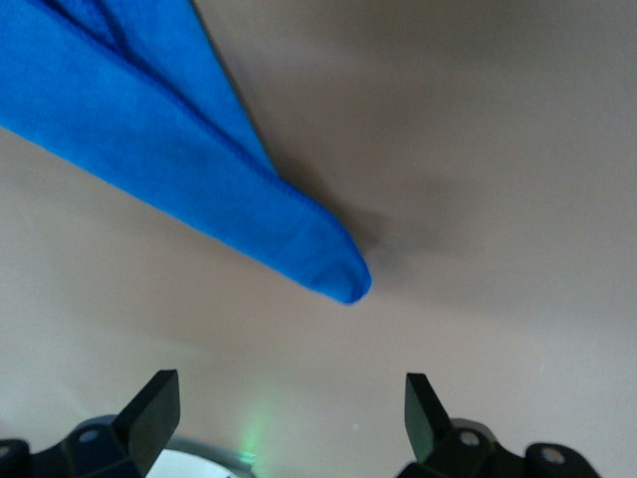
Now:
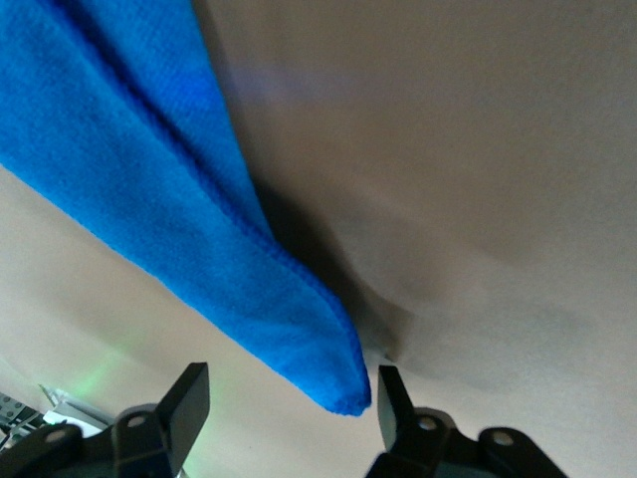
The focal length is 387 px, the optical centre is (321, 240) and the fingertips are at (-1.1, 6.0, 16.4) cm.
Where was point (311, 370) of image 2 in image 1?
[330, 278]
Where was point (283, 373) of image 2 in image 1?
[313, 287]
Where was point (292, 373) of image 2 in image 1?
[318, 285]
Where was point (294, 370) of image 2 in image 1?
[319, 282]
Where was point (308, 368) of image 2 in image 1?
[328, 278]
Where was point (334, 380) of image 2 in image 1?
[346, 277]
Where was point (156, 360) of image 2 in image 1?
[218, 342]
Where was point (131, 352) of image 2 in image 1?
[197, 342]
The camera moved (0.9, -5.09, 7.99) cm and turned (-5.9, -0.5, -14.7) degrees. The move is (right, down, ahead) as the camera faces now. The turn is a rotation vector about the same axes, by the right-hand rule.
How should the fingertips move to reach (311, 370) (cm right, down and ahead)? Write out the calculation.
Same point in image 1: (330, 278)
Lens distortion: small
With the camera's turn undone = (330, 278) rotated by (5.9, 0.5, 14.7) degrees = (328, 240)
Parallax in y = 240 - 370 = -130 px
Pixels from centre = 240 - 240 = 0 px
Depth = (focal length * move down - pixels from centre * move ahead) / parallax = (387 * (-5.09) - 0 * 7.99) / (-130) = (-1969.83 - 0) / (-130) = -1969.83 / (-130) = 15.2 cm
Right of the camera = (x - centre x) * depth / focal length = (311 - 321) * 15.2 / 387 = -0.4 cm
Down from the camera = (y - centre y) * depth / focal length = (370 - 240) * 15.2 / 387 = 5.1 cm
From the fingertips = (right, down, depth) - fingertips = (-0.4, 5.1, 15.2) - (-1.1, 6.0, 16.4) = (0.7, -0.9, -1.2) cm
Between the fingers? yes
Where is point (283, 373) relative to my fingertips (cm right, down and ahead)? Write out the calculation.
Same point in image 1: (313, 287)
Lens distortion: small
With the camera's turn undone = (313, 287) rotated by (5.9, 0.5, 14.7) degrees = (310, 244)
Parallax in y = 244 - 373 = -129 px
Pixels from centre = 244 - 240 = 4 px
Depth = (focal length * move down - pixels from centre * move ahead) / parallax = (387 * (-5.09) - 4 * 7.99) / (-129) = (-1969.83 - 31.96) / (-129) = -2001.79 / (-129) = 15.5 cm
Right of the camera = (x - centre x) * depth / focal length = (283 - 321) * 15.5 / 387 = -1.5 cm
Down from the camera = (y - centre y) * depth / focal length = (373 - 240) * 15.5 / 387 = 5.3 cm
From the fingertips = (right, down, depth) - fingertips = (-1.5, 5.3, 15.5) - (-1.1, 6.0, 16.4) = (-0.4, -0.7, -0.9) cm
Between the fingers? yes
